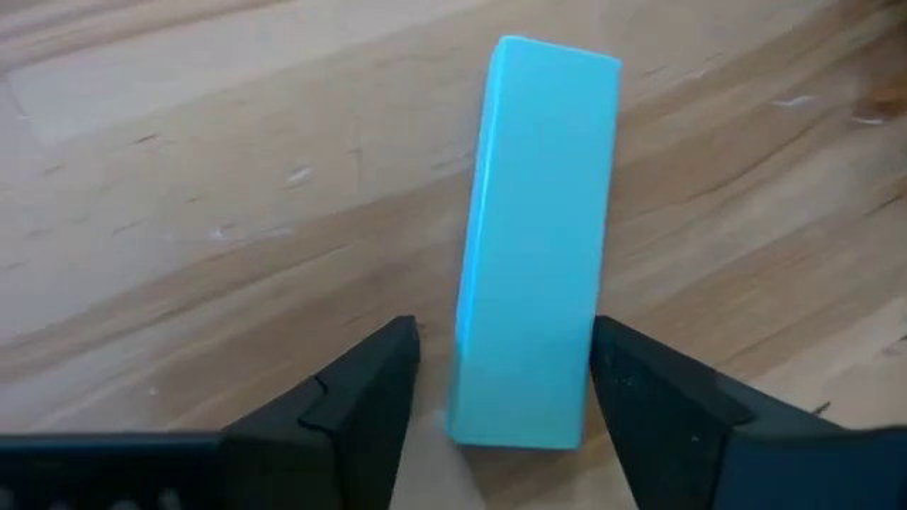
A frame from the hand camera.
Q: If we only count the gripper's forward direction, how far is the light blue block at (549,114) from the fingertips, in mm? Return JSON.
A: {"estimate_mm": 9}
Q: Are the gripper and the light blue block aligned to within 30 mm? Return JSON.
A: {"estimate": false}
